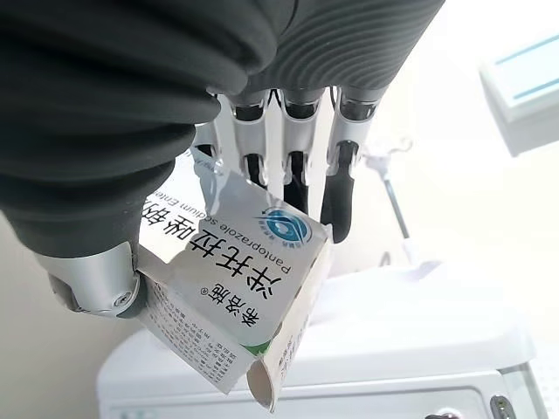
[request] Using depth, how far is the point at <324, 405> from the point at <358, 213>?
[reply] 0.666m
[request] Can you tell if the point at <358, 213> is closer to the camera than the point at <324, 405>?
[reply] no
